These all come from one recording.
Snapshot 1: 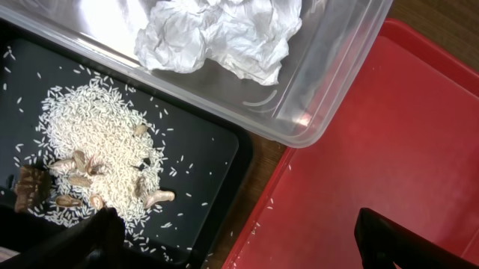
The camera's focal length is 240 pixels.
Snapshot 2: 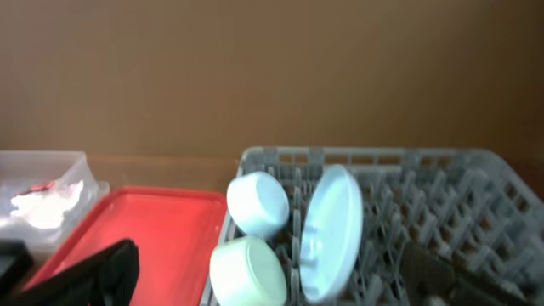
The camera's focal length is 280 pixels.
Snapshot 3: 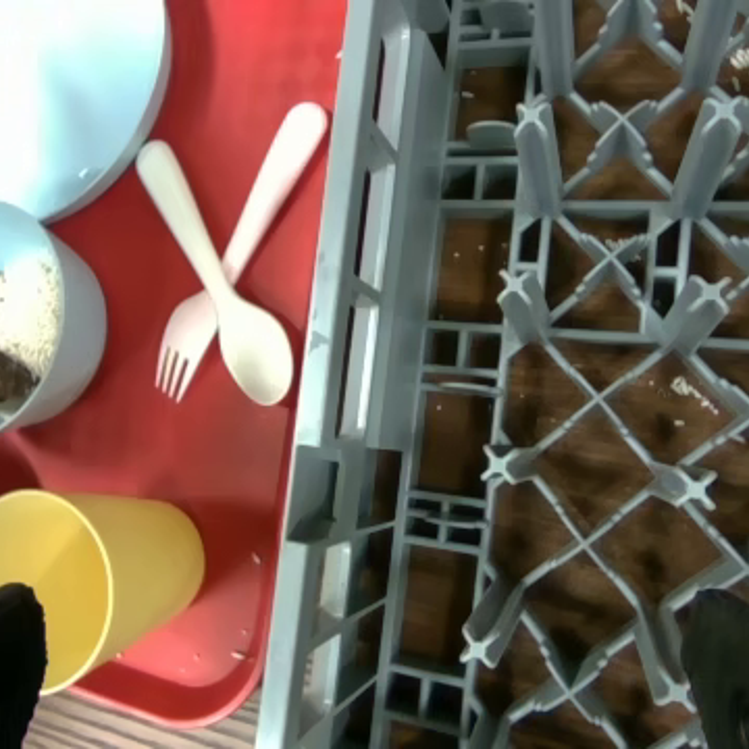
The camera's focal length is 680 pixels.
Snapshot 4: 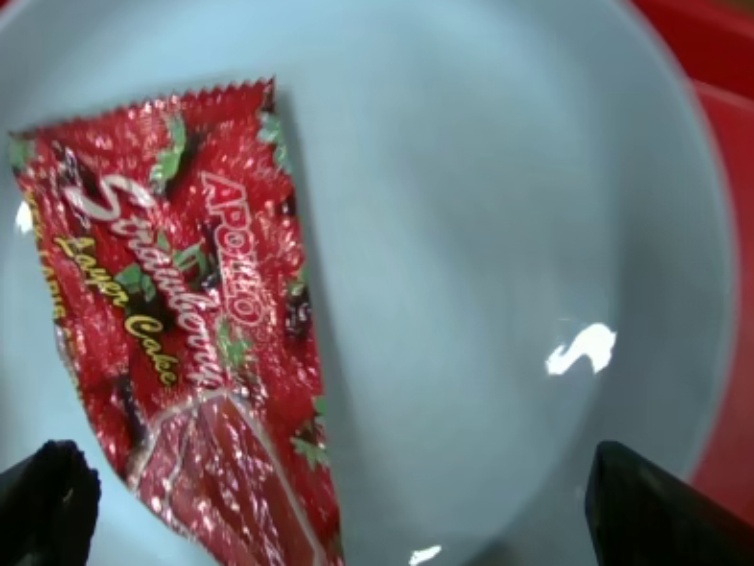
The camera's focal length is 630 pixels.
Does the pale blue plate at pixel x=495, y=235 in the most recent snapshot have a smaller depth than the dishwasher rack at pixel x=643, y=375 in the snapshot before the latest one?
Yes
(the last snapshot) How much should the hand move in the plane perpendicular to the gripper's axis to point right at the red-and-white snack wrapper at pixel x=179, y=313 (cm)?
3.4 centimeters to the left; 0.3 centimeters up
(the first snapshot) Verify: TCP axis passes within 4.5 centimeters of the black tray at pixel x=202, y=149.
No
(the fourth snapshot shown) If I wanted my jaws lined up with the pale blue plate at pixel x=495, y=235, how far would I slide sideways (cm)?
3.9 centimeters to the right
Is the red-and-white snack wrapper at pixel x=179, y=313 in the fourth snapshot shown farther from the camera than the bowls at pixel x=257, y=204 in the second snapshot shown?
No
